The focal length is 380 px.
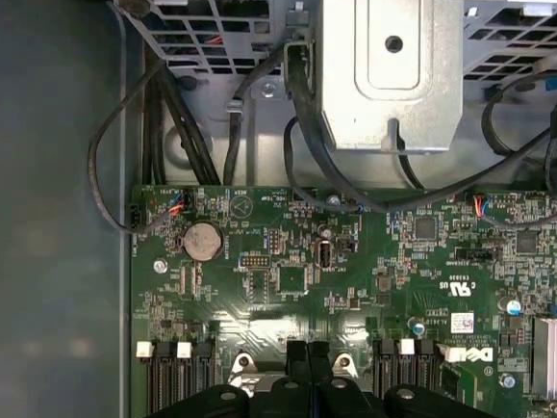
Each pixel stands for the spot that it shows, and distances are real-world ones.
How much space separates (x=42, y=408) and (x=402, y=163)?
0.199 meters

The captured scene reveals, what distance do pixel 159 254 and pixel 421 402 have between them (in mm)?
153

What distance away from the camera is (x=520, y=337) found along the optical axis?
211 millimetres

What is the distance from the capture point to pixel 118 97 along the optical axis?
0.197 meters

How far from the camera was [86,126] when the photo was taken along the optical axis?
0.543 ft

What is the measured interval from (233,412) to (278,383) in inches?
0.69

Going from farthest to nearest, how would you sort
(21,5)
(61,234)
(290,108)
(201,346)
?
(290,108), (201,346), (61,234), (21,5)

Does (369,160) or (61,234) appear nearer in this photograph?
(61,234)

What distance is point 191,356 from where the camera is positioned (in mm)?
210

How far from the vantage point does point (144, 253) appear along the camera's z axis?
0.211 m

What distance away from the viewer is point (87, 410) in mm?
169

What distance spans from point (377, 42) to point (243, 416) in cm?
12.3

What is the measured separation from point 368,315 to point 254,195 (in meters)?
0.092

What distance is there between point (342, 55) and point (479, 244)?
143 mm

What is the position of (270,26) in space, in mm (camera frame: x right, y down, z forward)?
(-3, -74, 155)

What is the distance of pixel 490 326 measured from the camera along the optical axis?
211 mm

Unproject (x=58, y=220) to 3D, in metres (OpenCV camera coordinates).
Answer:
(-0.084, 0.004, 0.146)

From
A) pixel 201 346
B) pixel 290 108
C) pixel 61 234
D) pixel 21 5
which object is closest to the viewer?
pixel 21 5

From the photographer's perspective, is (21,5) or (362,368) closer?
(21,5)

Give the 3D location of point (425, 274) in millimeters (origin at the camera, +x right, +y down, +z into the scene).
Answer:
(82, 37, 211)

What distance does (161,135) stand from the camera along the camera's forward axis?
0.225 meters

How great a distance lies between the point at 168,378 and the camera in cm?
20.8

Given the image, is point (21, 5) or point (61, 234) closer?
point (21, 5)
